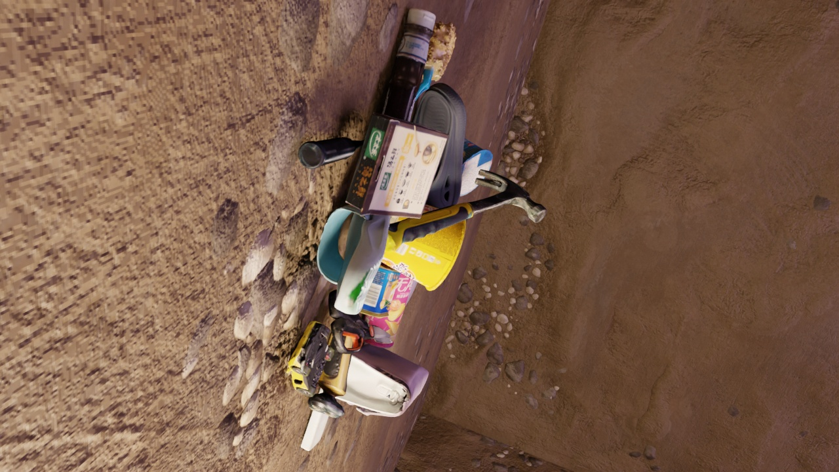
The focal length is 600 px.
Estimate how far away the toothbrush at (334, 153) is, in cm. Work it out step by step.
Edges: (297, 153), (362, 144)
Real size parallel to the image plane ≈ 7.2 cm
Apparent size = √((362 − 297)² + (153 − 144)²) = 66 px
Distance from the camera = focal length × real size ÷ apparent size = 600 × 7.2 ÷ 66 = 65.5 cm
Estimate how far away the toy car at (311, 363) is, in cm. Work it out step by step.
Edges: (320, 322), (298, 391)
Real size parallel to the image plane ≈ 9.5 cm
Apparent size = √((320 − 298)² + (391 − 322)²) = 72 px
Distance from the camera = focal length × real size ÷ apparent size = 600 × 9.5 ÷ 72 = 79.2 cm
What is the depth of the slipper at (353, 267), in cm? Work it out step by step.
Edges: (359, 214), (336, 309)
Real size parallel to the image plane ≈ 11.9 cm
Apparent size = √((359 − 336)² + (309 − 214)²) = 98 px
Distance from the camera = focal length × real size ÷ apparent size = 600 × 11.9 ÷ 98 = 72.9 cm
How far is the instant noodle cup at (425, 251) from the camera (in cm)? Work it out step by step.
Edges: (464, 203), (417, 282)
Real size parallel to the image plane ≈ 14.9 cm
Apparent size = √((464 − 417)² + (282 − 203)²) = 92 px
Distance from the camera = focal length × real size ÷ apparent size = 600 × 14.9 ÷ 92 = 97.2 cm
